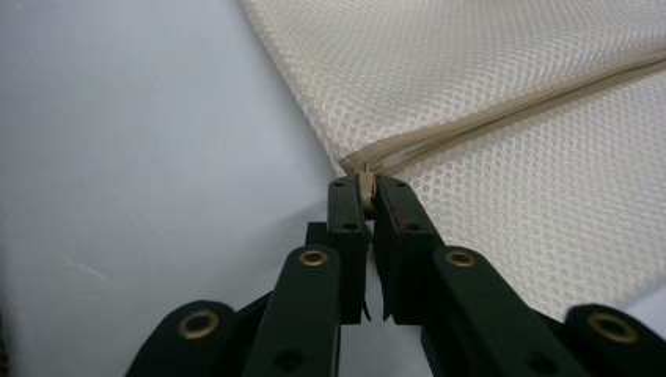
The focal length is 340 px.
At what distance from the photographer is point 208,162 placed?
0.451 feet

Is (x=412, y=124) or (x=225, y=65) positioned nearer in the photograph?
(x=412, y=124)

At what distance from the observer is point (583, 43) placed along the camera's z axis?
15.8 cm

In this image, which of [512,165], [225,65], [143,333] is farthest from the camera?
[225,65]

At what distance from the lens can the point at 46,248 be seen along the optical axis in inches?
4.51

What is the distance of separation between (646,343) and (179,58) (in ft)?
0.62

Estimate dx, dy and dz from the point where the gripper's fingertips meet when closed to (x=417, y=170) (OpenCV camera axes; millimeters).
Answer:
(20, -14, 8)

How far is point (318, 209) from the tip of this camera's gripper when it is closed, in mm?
22

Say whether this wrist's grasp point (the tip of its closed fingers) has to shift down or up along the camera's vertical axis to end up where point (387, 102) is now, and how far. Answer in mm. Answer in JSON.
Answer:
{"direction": "up", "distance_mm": 41}

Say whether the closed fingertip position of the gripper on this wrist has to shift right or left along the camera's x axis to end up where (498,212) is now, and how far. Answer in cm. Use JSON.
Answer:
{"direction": "right", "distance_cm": 4.8}

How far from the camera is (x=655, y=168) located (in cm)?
14.3

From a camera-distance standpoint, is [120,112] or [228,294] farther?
[120,112]

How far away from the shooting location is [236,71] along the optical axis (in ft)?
0.54

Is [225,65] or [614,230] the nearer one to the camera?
[614,230]

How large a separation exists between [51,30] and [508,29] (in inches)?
9.02

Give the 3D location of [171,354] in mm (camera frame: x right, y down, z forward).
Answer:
(-23, 24, 49)

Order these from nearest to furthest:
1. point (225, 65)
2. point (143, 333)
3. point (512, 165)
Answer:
point (143, 333) < point (512, 165) < point (225, 65)

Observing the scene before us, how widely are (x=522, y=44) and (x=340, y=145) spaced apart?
0.362ft

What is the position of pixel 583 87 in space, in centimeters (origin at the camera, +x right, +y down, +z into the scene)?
(12.1, -4.9, 16.3)

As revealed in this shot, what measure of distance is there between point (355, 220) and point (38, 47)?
7.24 inches

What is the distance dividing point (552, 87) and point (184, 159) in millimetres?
163

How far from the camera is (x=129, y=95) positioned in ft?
0.50

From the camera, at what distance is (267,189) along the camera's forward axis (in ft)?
0.44

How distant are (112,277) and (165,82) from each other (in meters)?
0.09

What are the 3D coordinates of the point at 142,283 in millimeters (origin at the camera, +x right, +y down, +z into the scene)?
(-63, 31, 112)

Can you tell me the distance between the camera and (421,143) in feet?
0.41

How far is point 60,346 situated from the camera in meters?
0.10
